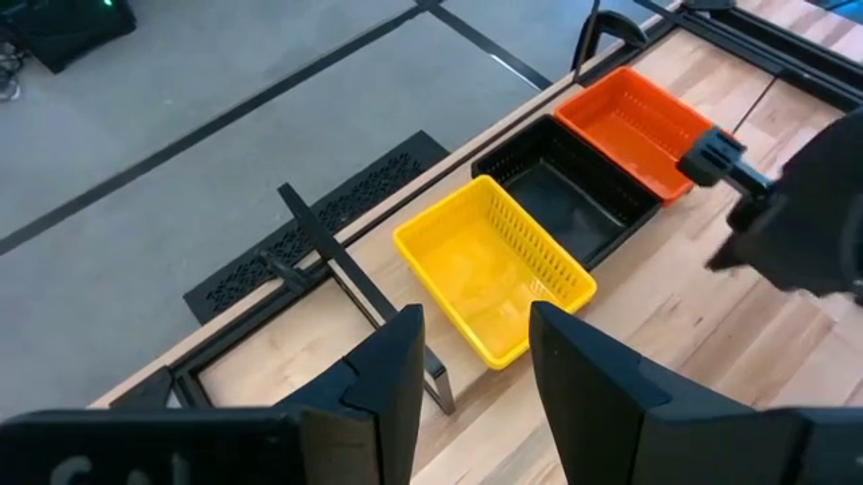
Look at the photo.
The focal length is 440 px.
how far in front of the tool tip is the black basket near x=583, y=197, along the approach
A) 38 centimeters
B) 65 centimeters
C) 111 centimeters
A)
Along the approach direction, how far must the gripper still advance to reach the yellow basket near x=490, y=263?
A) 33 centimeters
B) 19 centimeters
A)
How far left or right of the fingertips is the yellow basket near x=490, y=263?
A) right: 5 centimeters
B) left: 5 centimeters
A)
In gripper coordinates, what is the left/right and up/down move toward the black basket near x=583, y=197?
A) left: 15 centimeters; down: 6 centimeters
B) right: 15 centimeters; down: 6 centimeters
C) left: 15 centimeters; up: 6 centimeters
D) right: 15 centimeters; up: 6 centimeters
B)
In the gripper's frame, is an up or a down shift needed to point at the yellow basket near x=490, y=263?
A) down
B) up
A)
